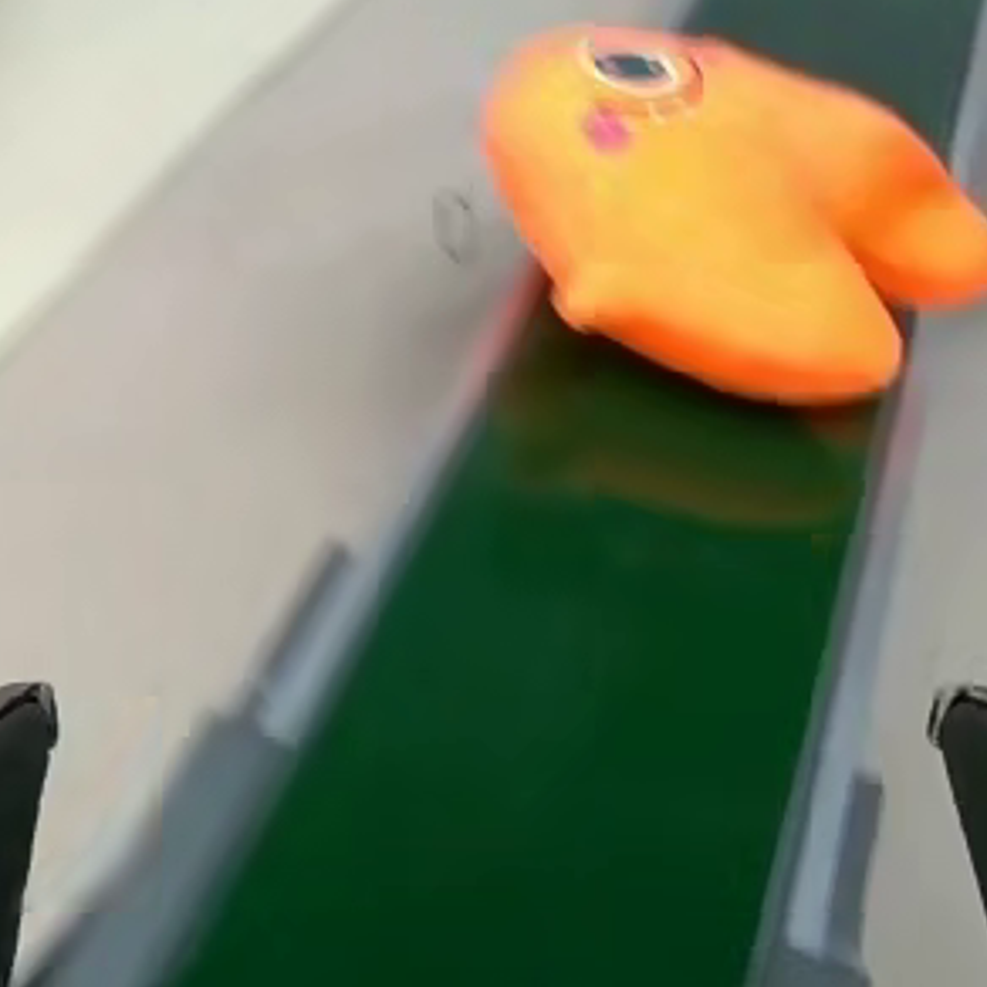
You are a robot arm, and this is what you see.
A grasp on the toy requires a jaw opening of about 107 mm.
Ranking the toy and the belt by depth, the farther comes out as the toy.
